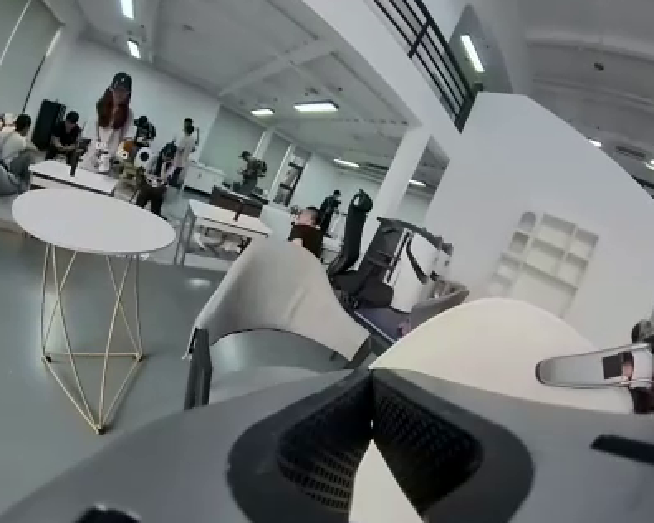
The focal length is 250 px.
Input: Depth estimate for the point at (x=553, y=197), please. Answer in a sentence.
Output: It's about 7.2 feet away.
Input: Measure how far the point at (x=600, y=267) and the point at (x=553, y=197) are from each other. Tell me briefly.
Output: 3.3 feet or so.
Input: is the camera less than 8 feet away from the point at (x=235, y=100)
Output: no
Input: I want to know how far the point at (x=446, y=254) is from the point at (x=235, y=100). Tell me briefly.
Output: About 18.5 feet apart.
